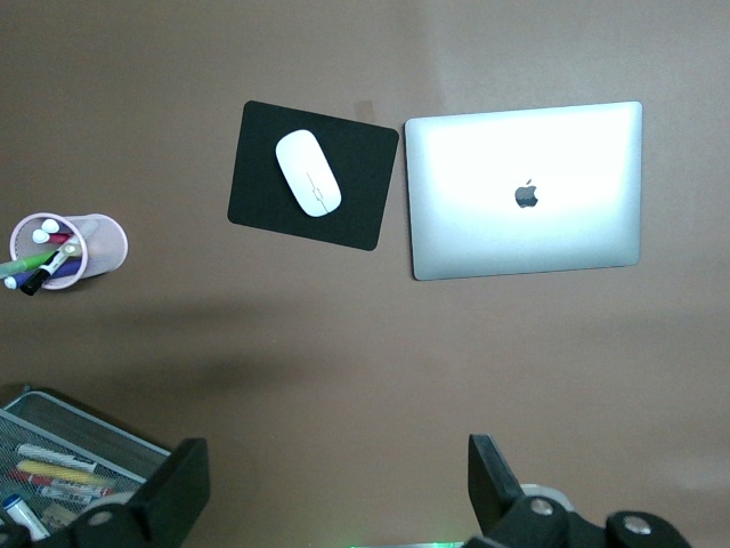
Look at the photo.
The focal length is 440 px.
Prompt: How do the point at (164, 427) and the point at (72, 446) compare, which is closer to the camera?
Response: point at (72, 446)

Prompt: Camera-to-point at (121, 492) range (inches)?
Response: 24.3

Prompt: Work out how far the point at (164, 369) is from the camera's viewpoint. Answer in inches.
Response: 25.1

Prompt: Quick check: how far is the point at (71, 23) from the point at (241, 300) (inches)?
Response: 16.4

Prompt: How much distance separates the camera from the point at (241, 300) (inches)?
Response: 24.3

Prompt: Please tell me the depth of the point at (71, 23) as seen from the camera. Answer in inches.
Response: 22.3

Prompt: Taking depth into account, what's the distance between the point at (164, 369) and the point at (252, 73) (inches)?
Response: 16.8

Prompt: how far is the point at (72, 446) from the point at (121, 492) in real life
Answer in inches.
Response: 4.7

